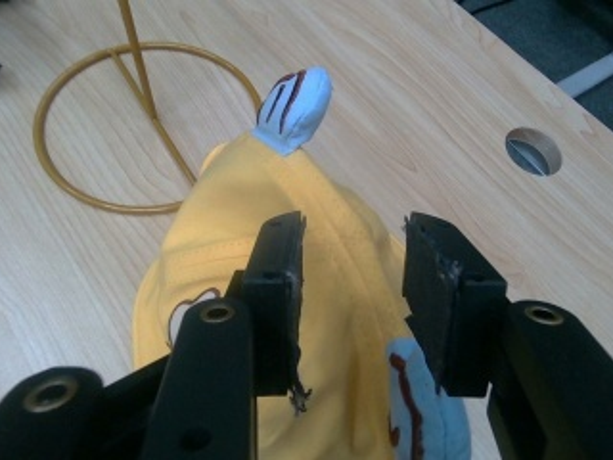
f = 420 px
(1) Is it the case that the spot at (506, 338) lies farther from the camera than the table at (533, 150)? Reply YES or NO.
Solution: NO
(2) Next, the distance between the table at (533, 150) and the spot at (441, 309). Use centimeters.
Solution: ~33.0 centimeters
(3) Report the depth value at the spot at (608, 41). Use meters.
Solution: 1.439 meters.
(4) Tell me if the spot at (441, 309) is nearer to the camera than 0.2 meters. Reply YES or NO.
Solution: YES
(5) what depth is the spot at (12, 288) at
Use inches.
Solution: About 9.7 inches from the camera.
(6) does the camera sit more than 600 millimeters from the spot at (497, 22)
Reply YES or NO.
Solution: YES
